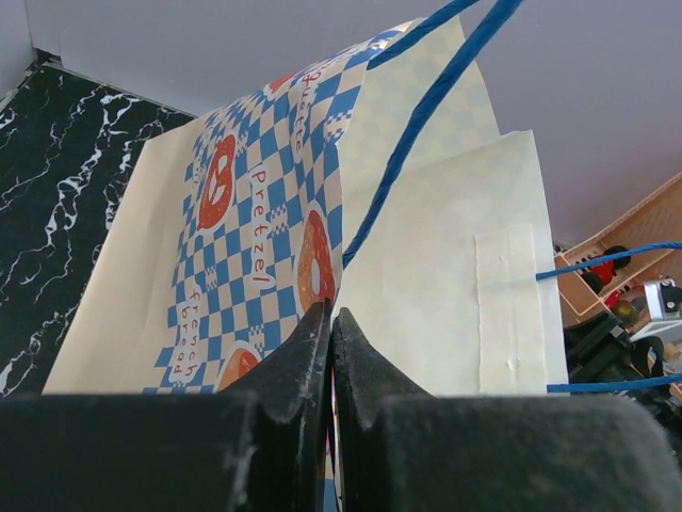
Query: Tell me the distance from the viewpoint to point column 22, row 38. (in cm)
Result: 60.3 centimeters from the camera.
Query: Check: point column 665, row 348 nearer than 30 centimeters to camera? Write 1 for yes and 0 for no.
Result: 0
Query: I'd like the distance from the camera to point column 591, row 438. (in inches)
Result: About 1.3 inches.
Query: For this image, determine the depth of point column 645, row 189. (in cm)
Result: About 76.1 centimeters.
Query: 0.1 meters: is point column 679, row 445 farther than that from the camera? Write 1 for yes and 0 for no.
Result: 1
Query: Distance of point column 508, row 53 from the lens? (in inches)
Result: It's about 23.6 inches away.
